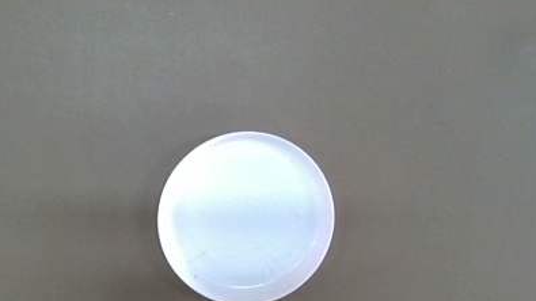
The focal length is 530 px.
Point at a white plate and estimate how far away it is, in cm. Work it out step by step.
Location: (246, 213)
Edges: (158, 218), (334, 218)
Size in pixels = 334 - 158 = 176 px
Real size ~ 18.4 cm
Distance = focal length * real size / size in pixels = 530 * 18.4 / 176 = 55.4 cm
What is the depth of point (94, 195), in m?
0.553
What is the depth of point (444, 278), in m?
0.584
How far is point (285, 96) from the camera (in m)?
0.543
